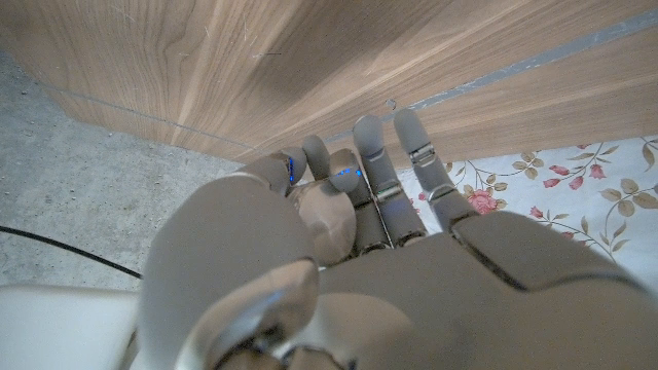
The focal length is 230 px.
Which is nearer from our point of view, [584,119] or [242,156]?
[584,119]

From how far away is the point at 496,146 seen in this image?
1.327 feet

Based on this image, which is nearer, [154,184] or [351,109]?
[351,109]

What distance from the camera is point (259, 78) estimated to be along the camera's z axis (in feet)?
0.989

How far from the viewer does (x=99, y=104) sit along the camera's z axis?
43.8cm

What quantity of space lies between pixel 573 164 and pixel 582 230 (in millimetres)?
96

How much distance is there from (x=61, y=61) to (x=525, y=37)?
554 millimetres

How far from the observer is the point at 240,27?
0.222 metres

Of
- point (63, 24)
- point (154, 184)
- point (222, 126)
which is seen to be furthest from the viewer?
point (154, 184)

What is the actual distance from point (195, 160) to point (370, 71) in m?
0.645

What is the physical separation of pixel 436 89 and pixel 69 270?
2.716 ft

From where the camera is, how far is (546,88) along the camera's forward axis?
0.820 feet

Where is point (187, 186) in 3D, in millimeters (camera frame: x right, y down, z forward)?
(-431, -26, 692)

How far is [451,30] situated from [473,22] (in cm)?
1.6

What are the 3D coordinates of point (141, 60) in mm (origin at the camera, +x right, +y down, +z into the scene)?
(-240, -159, 291)

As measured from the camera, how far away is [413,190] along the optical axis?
1.927 feet

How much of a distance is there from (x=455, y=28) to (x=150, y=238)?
78.2 cm

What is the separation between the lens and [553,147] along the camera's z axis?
37.7 cm

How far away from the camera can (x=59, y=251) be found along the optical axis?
0.520 metres

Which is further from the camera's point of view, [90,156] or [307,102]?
[90,156]

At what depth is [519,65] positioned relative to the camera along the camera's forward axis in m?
0.224

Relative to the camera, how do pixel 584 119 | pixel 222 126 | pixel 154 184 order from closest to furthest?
pixel 584 119 < pixel 222 126 < pixel 154 184

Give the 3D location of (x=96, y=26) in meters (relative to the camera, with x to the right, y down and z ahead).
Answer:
(-0.249, -0.166, 0.243)
